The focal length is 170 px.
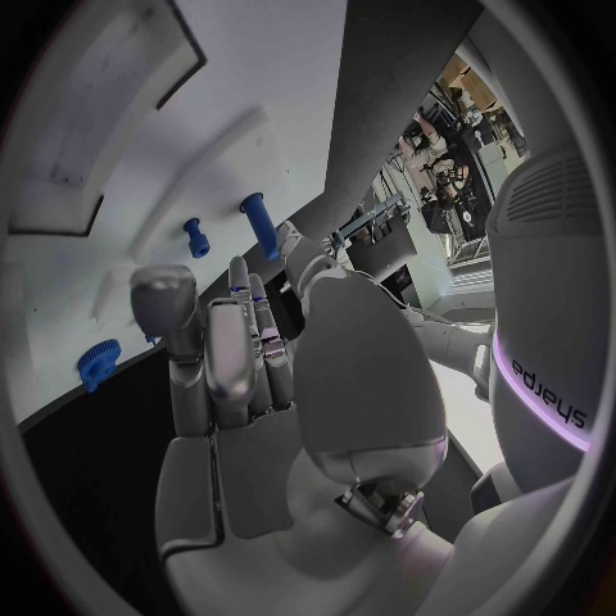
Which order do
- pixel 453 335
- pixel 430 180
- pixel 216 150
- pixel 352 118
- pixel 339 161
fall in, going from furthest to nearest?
pixel 430 180 > pixel 453 335 > pixel 339 161 > pixel 352 118 > pixel 216 150

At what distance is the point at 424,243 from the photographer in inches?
101.85

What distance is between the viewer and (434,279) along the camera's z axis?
2.696 metres

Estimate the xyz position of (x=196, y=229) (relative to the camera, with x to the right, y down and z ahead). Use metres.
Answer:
(-0.071, -0.042, 0.098)

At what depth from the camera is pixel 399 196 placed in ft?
3.848

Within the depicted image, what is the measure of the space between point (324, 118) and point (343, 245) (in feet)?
3.849

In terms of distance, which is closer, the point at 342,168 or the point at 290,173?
the point at 290,173

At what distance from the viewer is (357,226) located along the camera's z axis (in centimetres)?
124.1

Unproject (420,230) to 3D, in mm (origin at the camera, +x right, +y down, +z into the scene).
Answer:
(2097, -1101, 2546)

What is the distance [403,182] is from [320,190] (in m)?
3.156

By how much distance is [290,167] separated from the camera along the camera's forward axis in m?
0.128

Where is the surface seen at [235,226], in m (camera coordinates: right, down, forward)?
(-0.064, -0.061, 0.149)

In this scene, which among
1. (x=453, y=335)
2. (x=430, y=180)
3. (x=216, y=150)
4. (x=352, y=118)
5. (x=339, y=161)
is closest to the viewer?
(x=216, y=150)

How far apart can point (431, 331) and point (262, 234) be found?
47.1 centimetres

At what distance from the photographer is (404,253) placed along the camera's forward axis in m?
1.338

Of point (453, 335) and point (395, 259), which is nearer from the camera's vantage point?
point (453, 335)

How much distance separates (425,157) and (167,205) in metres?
2.817

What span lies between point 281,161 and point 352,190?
0.238m

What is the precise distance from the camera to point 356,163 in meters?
0.204

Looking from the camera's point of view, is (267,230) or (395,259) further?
(395,259)

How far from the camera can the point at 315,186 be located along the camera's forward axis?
19.0 cm

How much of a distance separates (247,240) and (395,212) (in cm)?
158.0

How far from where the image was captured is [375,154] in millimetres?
202
